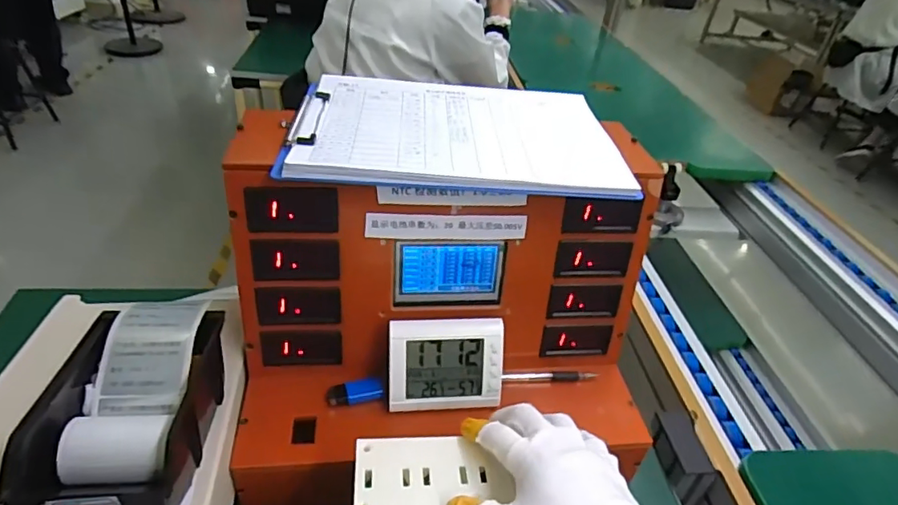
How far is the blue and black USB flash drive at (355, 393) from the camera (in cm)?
53.6
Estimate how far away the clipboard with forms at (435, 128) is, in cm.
53.3
